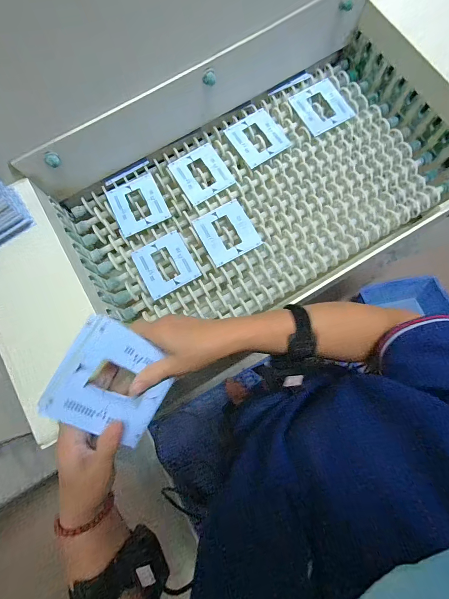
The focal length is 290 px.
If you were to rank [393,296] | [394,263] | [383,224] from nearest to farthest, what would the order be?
[383,224] < [393,296] < [394,263]

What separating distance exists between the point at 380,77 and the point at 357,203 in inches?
11.30

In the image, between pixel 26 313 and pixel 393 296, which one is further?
pixel 393 296

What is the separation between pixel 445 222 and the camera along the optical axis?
1626 mm

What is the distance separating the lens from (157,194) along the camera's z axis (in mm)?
578

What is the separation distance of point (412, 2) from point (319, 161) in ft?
1.482

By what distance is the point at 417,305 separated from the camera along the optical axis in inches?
50.42

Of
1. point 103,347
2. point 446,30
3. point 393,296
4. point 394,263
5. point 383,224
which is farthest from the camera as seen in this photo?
point 394,263

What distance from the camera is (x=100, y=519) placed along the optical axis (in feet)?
0.984

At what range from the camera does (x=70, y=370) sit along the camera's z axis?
0.885 ft

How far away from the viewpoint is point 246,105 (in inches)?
24.32

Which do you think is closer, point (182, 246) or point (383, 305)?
point (182, 246)

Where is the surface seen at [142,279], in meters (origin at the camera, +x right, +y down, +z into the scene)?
(-0.157, -0.038, 0.546)

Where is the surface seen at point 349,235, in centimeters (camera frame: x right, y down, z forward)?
(24.3, -12.5, 55.5)

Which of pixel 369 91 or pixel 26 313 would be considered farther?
pixel 369 91

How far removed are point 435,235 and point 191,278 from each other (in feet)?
5.582

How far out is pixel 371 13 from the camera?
1.820 ft

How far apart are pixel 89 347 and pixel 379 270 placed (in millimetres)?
1612

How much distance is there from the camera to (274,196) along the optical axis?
57.3 cm

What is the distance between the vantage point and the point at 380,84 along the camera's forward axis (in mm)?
609

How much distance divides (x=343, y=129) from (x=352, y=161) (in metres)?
0.079

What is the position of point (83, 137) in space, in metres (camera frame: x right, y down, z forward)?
(-0.256, -0.294, 0.519)

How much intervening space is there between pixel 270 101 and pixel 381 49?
0.232 m
